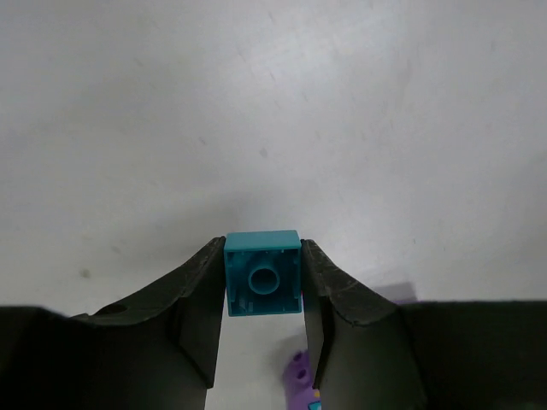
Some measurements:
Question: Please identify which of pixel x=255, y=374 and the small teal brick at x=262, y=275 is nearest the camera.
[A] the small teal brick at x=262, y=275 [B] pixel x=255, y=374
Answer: A

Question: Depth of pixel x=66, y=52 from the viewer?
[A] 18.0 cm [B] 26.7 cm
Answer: A

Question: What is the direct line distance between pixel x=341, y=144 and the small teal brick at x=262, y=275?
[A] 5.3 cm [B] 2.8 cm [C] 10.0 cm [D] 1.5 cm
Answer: C

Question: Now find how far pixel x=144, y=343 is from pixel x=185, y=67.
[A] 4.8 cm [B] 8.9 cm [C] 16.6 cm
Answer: C

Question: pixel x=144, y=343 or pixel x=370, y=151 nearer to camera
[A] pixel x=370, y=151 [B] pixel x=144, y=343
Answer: B

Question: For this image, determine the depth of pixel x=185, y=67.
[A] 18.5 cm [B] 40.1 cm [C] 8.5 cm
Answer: A

